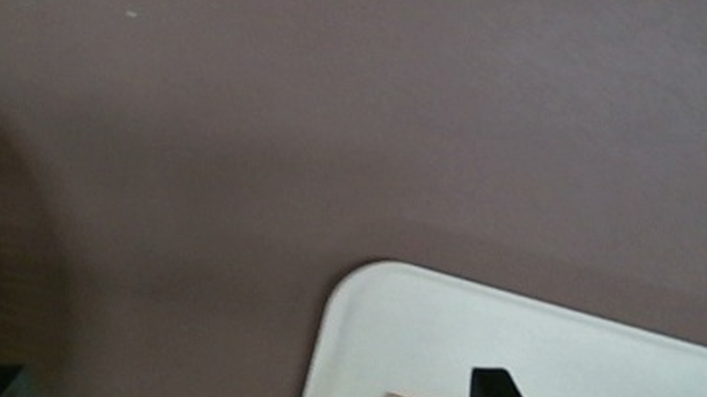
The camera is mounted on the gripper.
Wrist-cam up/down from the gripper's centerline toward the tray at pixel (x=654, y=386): down
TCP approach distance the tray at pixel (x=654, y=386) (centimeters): 18.5
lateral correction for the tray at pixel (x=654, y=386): right
